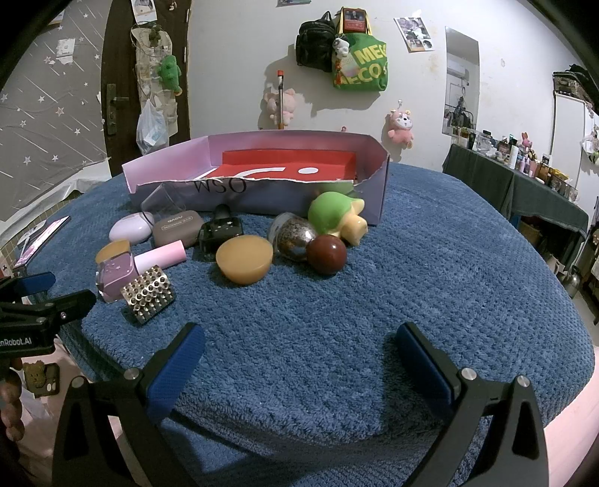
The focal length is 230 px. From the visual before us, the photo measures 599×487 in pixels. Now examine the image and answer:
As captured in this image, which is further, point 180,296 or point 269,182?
point 269,182

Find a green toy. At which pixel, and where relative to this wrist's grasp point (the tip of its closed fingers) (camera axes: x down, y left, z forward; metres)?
[335,215], offset (-0.069, -0.025, 0.037)

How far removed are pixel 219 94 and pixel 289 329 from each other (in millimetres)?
1646

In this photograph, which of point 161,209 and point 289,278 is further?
point 161,209

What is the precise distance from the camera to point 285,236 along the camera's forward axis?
0.519 ft

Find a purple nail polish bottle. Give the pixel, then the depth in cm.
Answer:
[120, 272], 12.7 cm

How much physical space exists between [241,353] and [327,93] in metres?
1.510

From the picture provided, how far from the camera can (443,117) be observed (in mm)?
1108

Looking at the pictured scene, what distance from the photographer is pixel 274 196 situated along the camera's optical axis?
205 mm

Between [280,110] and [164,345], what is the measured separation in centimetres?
139.4

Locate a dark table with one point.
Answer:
(517, 187)

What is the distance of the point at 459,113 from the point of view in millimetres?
2498

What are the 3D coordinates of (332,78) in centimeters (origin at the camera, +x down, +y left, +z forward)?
(-111.9, -19.8, 107.6)

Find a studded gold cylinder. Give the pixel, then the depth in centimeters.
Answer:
(148, 294), 11.2 centimeters

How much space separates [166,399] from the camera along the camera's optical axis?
6.2cm

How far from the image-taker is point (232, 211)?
0.227 metres

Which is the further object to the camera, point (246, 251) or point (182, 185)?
point (182, 185)

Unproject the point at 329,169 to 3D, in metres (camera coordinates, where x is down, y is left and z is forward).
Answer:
(-0.149, -0.049, 0.356)

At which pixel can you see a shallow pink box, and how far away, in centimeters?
(376, 195), 19.0 centimeters

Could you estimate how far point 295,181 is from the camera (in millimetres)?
190

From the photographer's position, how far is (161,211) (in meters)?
0.212

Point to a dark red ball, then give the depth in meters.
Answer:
(326, 255), 0.144 meters

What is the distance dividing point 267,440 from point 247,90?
1632mm
